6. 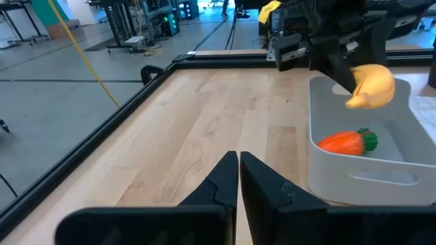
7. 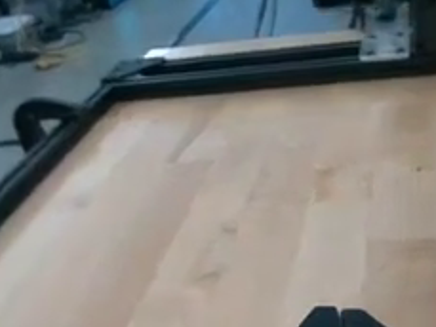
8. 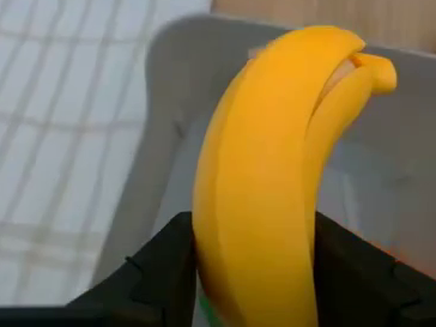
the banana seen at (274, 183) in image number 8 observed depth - 8.3 centimeters.
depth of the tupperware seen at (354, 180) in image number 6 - 22.9 centimeters.
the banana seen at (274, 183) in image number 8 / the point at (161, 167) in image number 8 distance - 13.4 centimeters.
